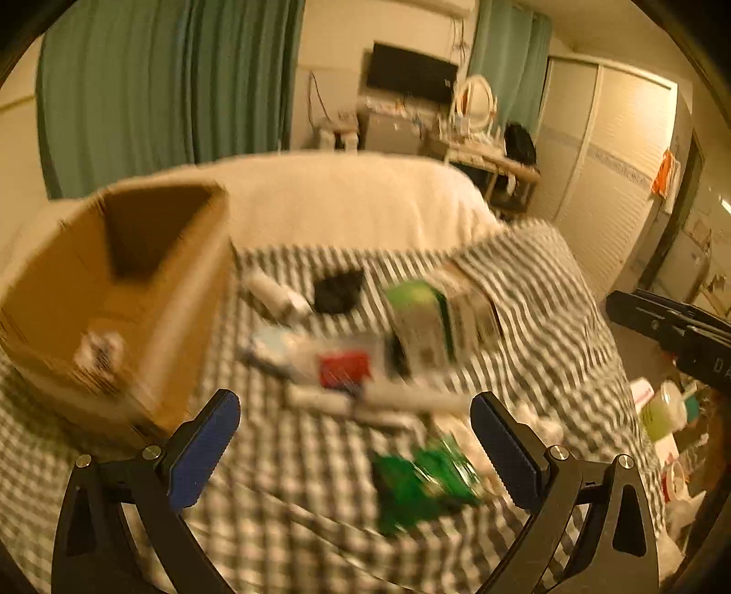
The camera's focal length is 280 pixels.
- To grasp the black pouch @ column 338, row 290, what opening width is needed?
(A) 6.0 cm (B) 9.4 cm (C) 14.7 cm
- (A)
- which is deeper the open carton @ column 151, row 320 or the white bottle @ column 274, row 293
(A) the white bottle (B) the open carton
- (A)
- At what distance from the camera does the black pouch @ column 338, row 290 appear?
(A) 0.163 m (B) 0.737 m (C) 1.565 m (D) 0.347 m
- (D)
